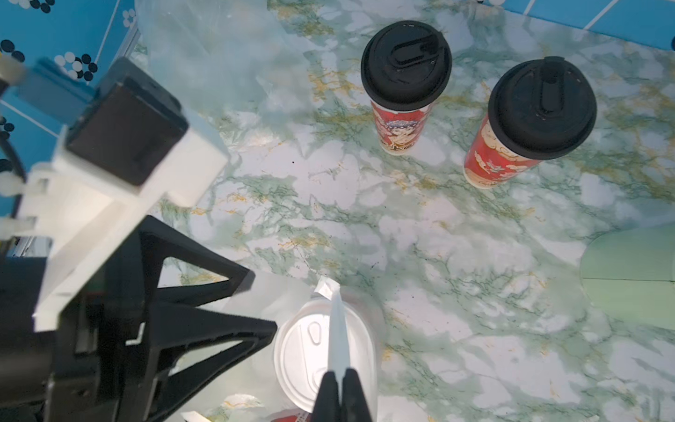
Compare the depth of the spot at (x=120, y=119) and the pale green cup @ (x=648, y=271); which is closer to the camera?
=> The spot at (x=120, y=119)
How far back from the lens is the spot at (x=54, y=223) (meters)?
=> 0.119 m
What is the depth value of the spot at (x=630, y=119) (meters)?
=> 0.447 m
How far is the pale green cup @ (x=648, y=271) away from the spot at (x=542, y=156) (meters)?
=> 0.146 m
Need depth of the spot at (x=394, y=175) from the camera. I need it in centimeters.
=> 46.5 cm
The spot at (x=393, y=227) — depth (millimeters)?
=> 452 mm
